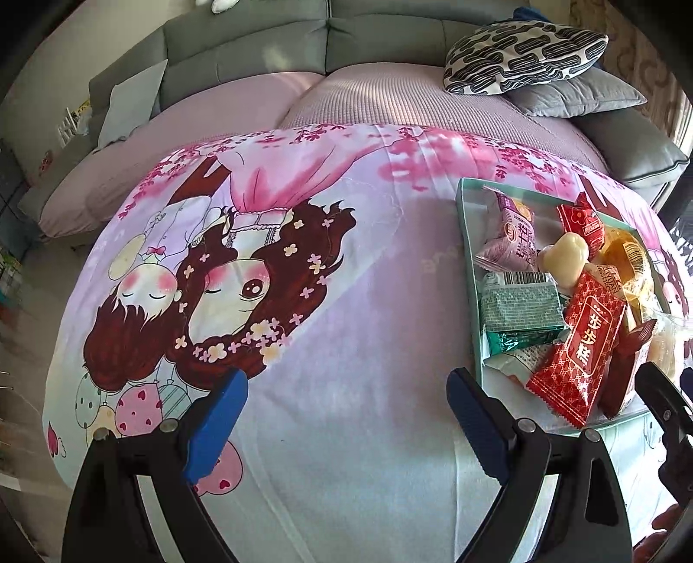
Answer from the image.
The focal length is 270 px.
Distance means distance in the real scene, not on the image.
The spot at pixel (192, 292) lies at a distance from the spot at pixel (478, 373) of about 0.249 m.
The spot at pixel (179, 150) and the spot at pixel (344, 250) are 0.436 m apart.
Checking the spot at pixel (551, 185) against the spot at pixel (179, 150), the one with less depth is the spot at pixel (551, 185).
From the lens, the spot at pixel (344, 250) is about 0.230 m away.
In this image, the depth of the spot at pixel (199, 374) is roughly 0.184 m.
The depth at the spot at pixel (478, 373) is 0.147 m.
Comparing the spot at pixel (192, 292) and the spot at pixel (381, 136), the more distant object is the spot at pixel (381, 136).
